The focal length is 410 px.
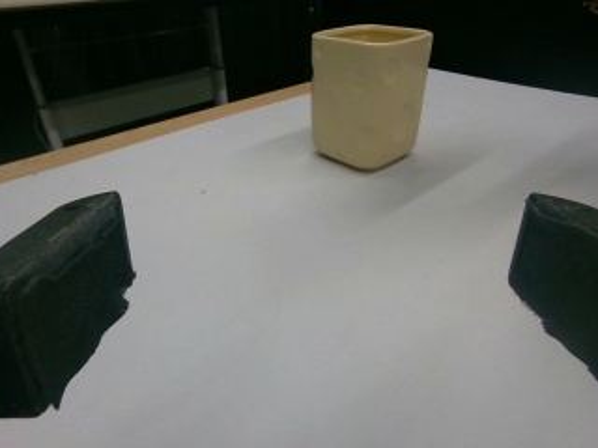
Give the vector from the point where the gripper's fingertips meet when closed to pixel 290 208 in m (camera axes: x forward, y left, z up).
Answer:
(0.214, 0.015, 0.015)

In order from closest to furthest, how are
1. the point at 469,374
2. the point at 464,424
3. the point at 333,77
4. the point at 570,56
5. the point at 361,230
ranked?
1. the point at 464,424
2. the point at 469,374
3. the point at 361,230
4. the point at 333,77
5. the point at 570,56

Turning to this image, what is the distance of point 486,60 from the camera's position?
771mm

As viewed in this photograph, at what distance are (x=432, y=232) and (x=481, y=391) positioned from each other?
13.0 cm

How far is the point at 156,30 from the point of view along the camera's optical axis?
6.433ft

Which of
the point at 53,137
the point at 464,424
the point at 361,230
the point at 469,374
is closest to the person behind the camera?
the point at 464,424

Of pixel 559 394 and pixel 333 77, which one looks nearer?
pixel 559 394

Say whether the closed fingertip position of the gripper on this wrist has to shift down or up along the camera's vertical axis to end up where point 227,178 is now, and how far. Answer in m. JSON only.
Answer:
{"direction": "up", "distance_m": 0.044}

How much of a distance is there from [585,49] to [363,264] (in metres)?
0.610

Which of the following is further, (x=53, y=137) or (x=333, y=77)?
(x=53, y=137)

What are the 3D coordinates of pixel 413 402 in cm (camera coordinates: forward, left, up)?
(18.5, -5.2, -8.1)

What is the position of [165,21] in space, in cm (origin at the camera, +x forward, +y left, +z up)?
(195.5, 65.2, 98.9)

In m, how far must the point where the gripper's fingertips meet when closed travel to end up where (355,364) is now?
0.114

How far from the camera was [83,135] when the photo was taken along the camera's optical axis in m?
1.659

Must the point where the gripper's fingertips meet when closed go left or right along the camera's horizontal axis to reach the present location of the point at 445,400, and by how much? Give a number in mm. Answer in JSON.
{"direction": "right", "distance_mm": 59}

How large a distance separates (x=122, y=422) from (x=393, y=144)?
295 mm

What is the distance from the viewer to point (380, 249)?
0.918 ft

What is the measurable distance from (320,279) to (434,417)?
0.103 m

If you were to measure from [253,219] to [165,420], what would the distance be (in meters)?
0.165

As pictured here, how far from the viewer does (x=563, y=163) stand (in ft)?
1.263

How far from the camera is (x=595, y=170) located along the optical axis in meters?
0.372

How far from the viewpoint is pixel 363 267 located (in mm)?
264

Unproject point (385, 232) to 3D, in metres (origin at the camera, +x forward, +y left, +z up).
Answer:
(0.297, -0.063, -0.006)

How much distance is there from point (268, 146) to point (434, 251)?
0.725 ft

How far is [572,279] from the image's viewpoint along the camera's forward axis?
0.251 feet

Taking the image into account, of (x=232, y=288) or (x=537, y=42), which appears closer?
(x=232, y=288)

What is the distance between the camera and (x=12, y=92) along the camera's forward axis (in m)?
1.461
